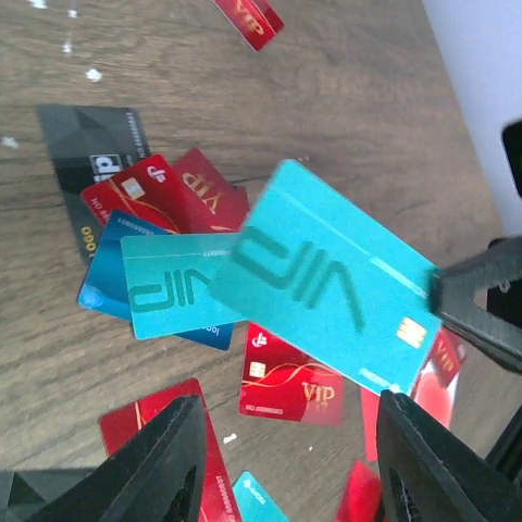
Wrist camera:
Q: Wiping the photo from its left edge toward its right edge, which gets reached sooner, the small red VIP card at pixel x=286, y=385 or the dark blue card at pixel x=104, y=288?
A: the dark blue card
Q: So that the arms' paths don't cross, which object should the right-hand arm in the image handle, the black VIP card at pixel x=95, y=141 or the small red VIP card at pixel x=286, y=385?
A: the small red VIP card
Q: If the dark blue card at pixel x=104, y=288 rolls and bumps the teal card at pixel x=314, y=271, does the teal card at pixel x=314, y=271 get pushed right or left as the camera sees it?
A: right
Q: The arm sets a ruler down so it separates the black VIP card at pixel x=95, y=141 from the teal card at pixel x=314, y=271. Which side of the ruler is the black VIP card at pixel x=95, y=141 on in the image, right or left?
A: left
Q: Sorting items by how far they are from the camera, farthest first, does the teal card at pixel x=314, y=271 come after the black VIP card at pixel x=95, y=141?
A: yes
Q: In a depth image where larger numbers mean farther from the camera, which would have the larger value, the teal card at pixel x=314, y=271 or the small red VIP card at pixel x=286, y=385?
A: the small red VIP card
